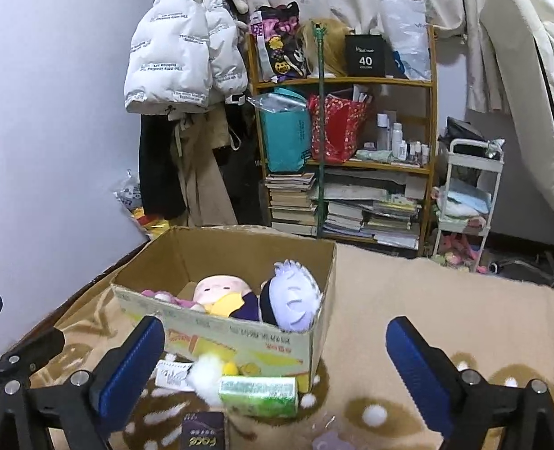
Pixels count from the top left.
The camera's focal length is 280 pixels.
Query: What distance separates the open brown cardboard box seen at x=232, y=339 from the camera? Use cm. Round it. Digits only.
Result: 24
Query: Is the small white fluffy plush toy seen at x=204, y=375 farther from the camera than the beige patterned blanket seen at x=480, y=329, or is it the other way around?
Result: beige patterned blanket
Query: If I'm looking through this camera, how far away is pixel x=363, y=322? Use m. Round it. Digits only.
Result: 0.35
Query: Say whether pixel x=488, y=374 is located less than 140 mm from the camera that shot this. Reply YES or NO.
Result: NO
